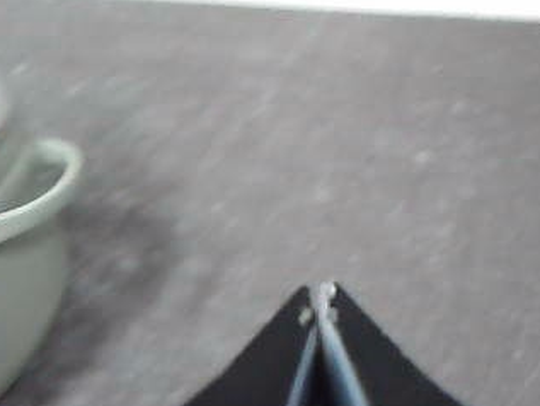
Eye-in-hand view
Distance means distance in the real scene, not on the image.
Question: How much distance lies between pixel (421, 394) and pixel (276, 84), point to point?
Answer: Around 61.2 cm

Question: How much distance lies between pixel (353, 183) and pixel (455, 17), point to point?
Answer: Around 31.7 cm

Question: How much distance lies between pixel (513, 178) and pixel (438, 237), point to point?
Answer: Around 8.9 cm

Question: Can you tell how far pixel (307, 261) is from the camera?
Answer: Around 48.7 cm

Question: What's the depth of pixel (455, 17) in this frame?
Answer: Around 77.9 cm

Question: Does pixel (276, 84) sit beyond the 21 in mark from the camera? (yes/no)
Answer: Yes

